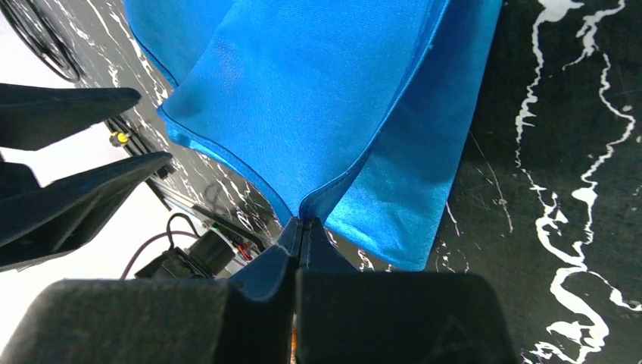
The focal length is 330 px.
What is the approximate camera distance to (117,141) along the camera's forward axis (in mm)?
532

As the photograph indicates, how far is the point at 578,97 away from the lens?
3.95 inches

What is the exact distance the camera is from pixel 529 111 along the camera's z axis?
0.112 m

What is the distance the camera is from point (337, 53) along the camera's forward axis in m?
0.140

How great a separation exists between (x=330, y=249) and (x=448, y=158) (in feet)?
0.233

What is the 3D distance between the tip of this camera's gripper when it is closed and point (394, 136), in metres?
0.057

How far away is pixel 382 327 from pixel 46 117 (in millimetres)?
210

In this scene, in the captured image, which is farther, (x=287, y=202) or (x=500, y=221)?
(x=287, y=202)

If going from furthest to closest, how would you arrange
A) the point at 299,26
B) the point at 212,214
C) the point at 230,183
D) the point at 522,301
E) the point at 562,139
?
the point at 212,214
the point at 230,183
the point at 522,301
the point at 299,26
the point at 562,139

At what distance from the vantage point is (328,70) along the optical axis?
0.483 ft

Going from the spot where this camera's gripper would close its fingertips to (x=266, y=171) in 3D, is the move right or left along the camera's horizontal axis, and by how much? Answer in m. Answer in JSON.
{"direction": "left", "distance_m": 0.025}

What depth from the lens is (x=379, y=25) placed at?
12.3cm

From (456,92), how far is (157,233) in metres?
0.763

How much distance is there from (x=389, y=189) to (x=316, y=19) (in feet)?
0.289

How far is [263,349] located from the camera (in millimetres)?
54

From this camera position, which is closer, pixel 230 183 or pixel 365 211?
pixel 365 211

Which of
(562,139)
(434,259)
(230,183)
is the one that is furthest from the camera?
(230,183)

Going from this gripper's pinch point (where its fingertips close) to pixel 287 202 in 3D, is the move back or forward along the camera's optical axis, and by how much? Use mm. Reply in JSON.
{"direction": "forward", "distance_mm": 41}

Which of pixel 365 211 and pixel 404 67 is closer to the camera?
pixel 404 67

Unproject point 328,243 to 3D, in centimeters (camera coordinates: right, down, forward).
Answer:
(0.2, 1.9, 10.7)

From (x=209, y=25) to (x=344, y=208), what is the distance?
0.135 m

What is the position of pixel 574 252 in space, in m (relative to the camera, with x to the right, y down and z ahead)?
(0.108, 0.028, 0.138)

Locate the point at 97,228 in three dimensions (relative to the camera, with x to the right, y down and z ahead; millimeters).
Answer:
(-138, 27, 200)

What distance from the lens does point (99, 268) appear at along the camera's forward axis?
668 mm

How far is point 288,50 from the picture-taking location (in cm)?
15.5

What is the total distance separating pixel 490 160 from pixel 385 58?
2.36 inches

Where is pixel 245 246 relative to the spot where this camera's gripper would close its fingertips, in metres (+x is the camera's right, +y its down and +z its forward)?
(-0.109, 0.076, 0.358)
